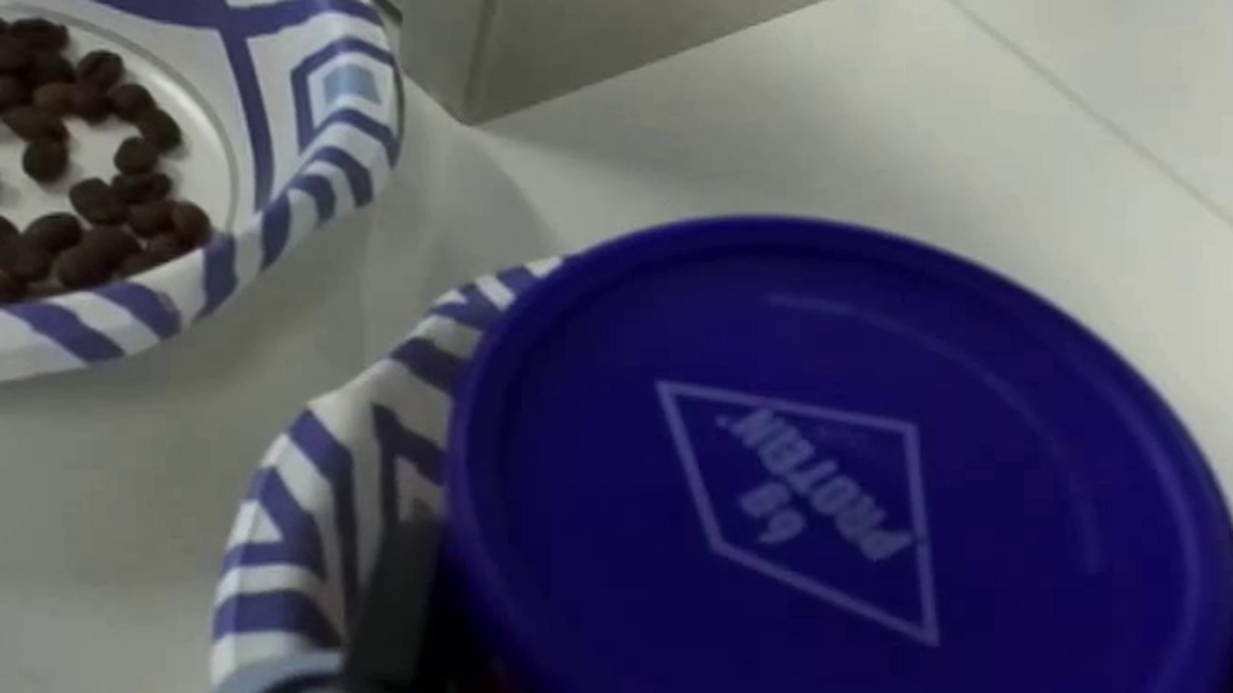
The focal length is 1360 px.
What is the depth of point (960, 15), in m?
0.378
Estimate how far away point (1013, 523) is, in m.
0.148
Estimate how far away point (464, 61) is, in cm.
28.3
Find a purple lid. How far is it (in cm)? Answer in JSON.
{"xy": [842, 557], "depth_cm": 14.4}
